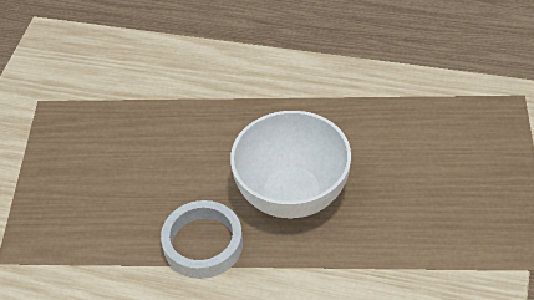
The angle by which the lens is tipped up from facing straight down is 39 deg.
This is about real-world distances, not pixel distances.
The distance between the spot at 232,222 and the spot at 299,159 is 131 millimetres.
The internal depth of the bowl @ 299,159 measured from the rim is 66 millimetres.
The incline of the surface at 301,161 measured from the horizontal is 40 deg.
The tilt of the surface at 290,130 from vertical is 17 deg.
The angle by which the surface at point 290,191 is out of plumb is 90 deg.
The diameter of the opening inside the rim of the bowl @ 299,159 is 134 millimetres.
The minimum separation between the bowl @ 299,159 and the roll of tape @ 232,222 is 23 millimetres.
